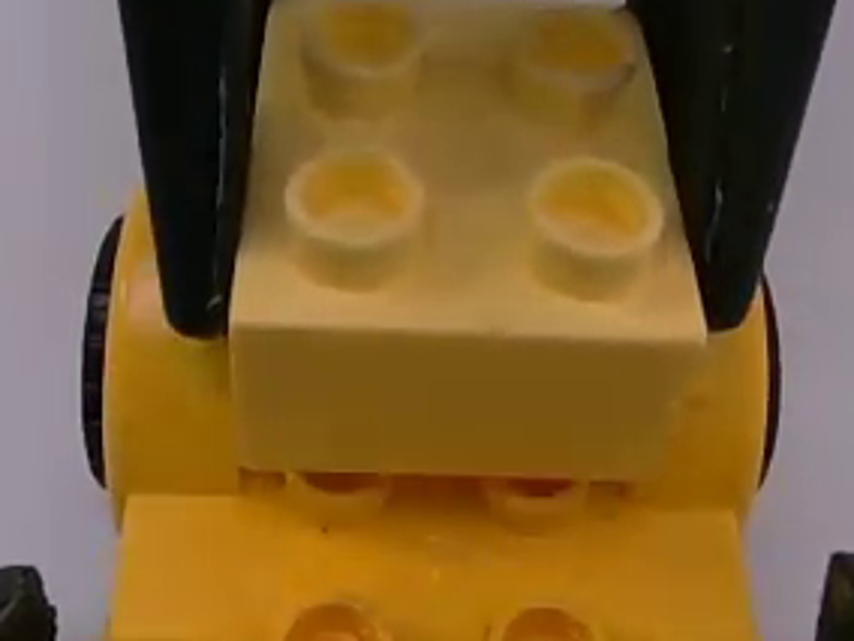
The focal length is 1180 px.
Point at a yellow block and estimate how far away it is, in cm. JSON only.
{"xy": [464, 281], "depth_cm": 8.4}
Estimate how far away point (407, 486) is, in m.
0.099
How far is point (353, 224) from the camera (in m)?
0.086
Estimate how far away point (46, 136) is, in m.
0.152
